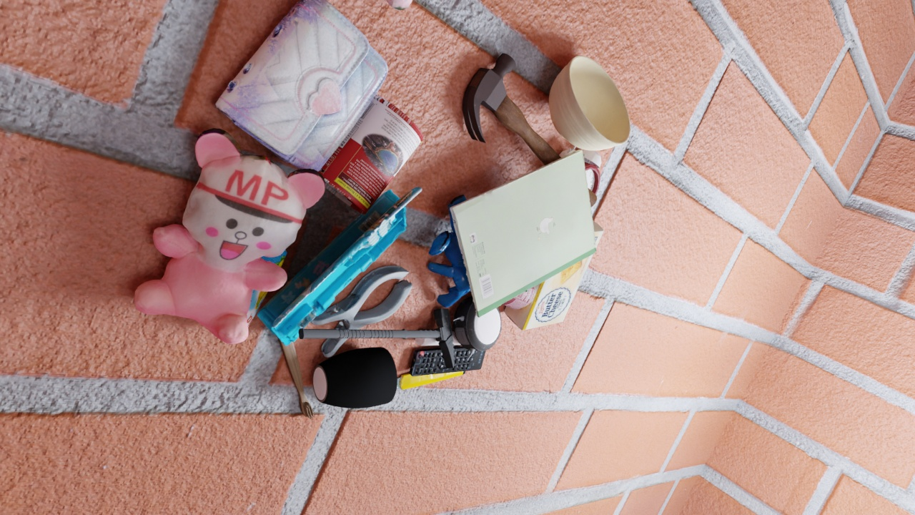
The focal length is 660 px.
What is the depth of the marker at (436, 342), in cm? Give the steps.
Opposite edges: (415, 341), (457, 340)
Physical size across the line of sight ≈ 7.0 cm
Apparent size = √((457 - 415)² + (341 - 340)²) = 42 px
Depth = focal length × physical size / apparent size = 660 × 7.0 / 42 = 110.0 cm
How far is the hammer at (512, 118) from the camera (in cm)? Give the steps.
Opposite edges: (482, 68), (591, 205)
Physical size across the line of sight ≈ 26.7 cm
Apparent size = √((591 - 482)² + (205 - 68)²) = 175 px
Depth = focal length × physical size / apparent size = 660 × 26.7 / 175 = 100.7 cm
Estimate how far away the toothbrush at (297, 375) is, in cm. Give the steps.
Opposite edges: (287, 345), (308, 417)
Physical size across the line of sight ≈ 10.3 cm
Apparent size = √((308 - 287)² + (417 - 345)²) = 75 px
Depth = focal length × physical size / apparent size = 660 × 10.3 / 75 = 90.6 cm
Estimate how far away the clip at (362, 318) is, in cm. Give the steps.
Opposite edges: (321, 346), (411, 285)
Physical size across the line of sight ≈ 15.5 cm
Apparent size = √((411 - 321)² + (346 - 285)²) = 109 px
Depth = focal length × physical size / apparent size = 660 × 15.5 / 109 = 93.9 cm
